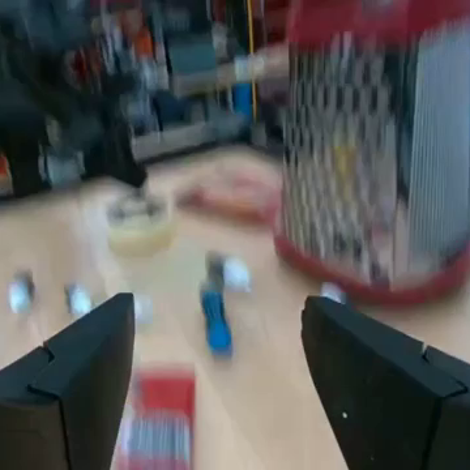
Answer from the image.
Prompt: From the wrist camera view, is the red packet at <157, 431> on the gripper's left side?
[A] No [B] Yes
Response: B

Prompt: Based on the wrist camera, what up or down move of the end effector aligns it with the red packet at <157, 431>?
[A] 5.3 inches up [B] 5.3 inches down
Response: B

Prompt: Tool tip moves 3 inches along its heading. Still short of the red packet at <157, 431> afterwards?
[A] Yes [B] No
Response: A

